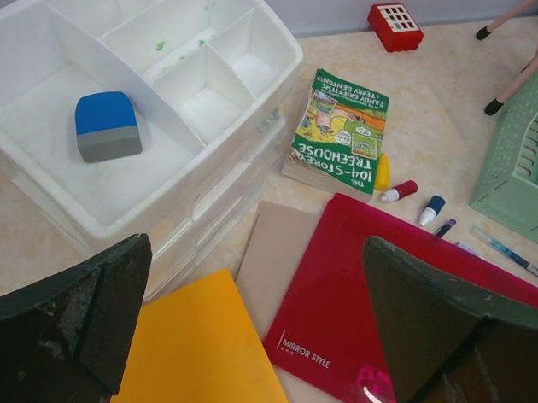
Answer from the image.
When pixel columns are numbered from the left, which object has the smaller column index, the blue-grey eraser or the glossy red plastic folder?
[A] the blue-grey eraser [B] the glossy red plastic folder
[A]
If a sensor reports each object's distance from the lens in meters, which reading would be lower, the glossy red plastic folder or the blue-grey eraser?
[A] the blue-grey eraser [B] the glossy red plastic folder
[A]
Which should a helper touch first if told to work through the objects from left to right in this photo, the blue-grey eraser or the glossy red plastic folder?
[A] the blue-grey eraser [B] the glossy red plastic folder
[A]
